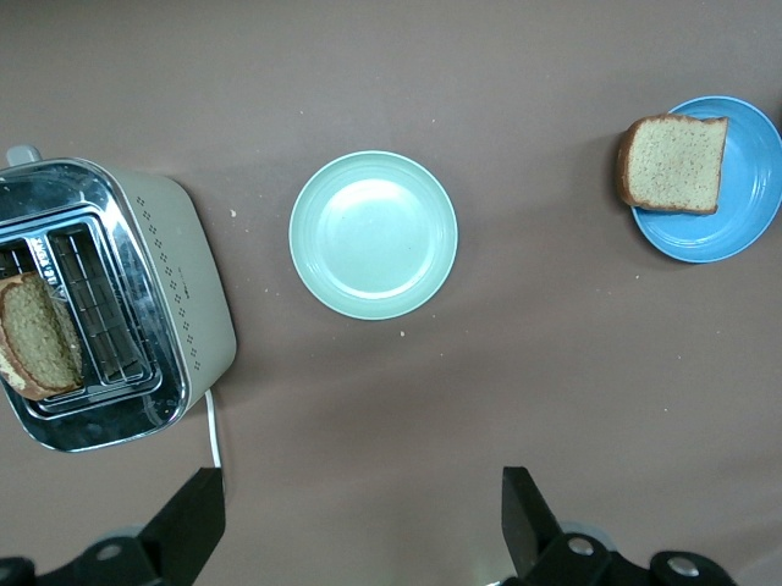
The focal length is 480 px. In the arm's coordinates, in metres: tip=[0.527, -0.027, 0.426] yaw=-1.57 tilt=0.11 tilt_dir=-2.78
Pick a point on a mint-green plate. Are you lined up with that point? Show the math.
Mint-green plate: pixel (373, 235)
Going straight down, the gripper lands at: (373, 283)
Offset right in the image ≈ 0.001 m
Offset up in the image ≈ 0.060 m
Image right, in the arm's axes = (cos(yaw), sin(yaw)) = (cos(-1.57), sin(-1.57)) = (0.001, -1.000)
Image up, in the arm's axes = (-sin(yaw), cos(yaw)) = (1.000, 0.001)
Move = offset right * image right + offset up * image up = 0.001 * (0.001, -1.000) + 0.060 * (1.000, 0.001) = (0.060, -0.001) m
New position = tip + move = (0.527, -0.027) + (0.060, -0.001) = (0.587, -0.028) m
Length of the move = sqrt(0.060^2 + (-0.001)^2) = 0.060 m
Lined up (within 0.02 m)? 0.060 >= 0.02, so no
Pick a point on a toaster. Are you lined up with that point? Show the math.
Toaster: pixel (115, 238)
Going straight down, the gripper lands at: (373, 283)
Offset right in the image ≈ -0.212 m
Offset up in the image ≈ 0.071 m
Image right, in the arm's axes = (cos(yaw), sin(yaw)) = (cos(-1.57), sin(-1.57)) = (0.001, -1.000)
Image up, in the arm's axes = (-sin(yaw), cos(yaw)) = (1.000, 0.001)
Move = offset right * image right + offset up * image up = -0.212 * (0.001, -1.000) + 0.071 * (1.000, 0.001) = (0.071, 0.212) m
New position = tip + move = (0.527, -0.027) + (0.071, 0.212) = (0.598, 0.185) m
Length of the move = sqrt(0.071^2 + 0.212^2) = 0.224 m
Lined up (within 0.02 m)? 0.224 >= 0.02, so no
